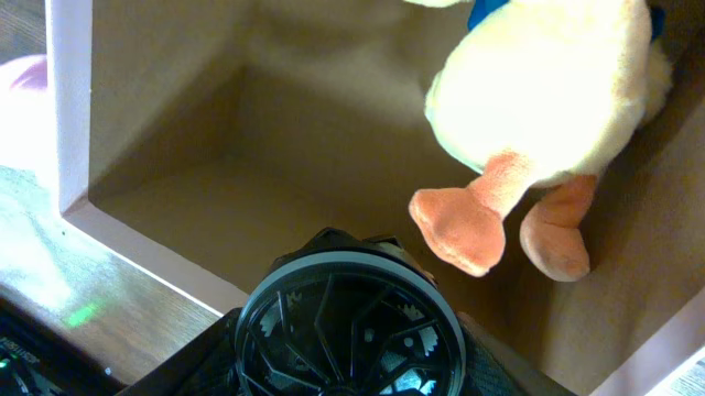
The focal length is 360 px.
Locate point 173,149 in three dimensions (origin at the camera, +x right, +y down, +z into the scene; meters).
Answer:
(-0.084, -0.023, 0.169)

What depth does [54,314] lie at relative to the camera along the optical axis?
34.6 cm

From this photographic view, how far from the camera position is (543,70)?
0.339 feet

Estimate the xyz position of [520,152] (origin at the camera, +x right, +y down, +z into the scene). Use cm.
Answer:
(5.5, -1.4, 11.5)

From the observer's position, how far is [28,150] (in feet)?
0.696

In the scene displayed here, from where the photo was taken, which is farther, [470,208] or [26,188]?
[26,188]

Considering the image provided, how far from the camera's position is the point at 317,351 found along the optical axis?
74 mm

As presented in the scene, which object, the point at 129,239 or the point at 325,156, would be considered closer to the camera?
the point at 129,239

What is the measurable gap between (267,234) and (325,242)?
87 mm

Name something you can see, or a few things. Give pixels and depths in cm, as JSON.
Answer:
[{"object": "yellow duck plush", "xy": [541, 99], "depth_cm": 10.6}, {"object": "black spoked wheel", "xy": [349, 320], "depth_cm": 7.5}]

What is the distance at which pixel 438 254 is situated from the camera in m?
0.117

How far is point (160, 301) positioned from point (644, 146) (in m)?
0.326

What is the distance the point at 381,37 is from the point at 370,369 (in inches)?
5.87

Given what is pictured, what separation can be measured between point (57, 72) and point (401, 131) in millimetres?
138

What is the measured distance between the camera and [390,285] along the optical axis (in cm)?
7.6

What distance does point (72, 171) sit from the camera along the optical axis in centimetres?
12.7

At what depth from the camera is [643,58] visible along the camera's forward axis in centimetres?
10.6

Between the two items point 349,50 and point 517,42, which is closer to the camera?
point 517,42
